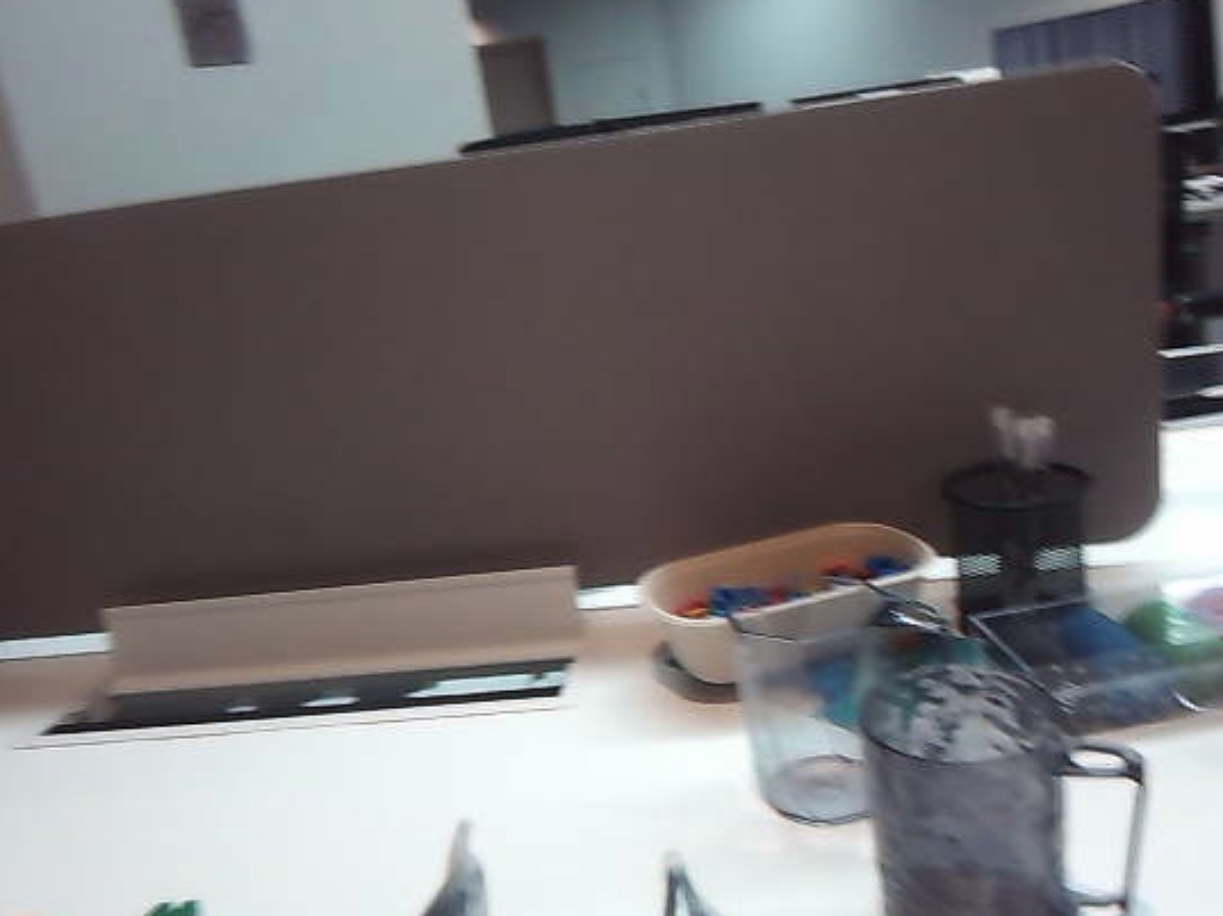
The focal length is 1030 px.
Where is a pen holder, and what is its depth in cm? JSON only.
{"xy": [1019, 532], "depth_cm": 64.3}
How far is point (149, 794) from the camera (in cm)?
62.6
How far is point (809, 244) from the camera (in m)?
0.685
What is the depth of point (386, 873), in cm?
51.8
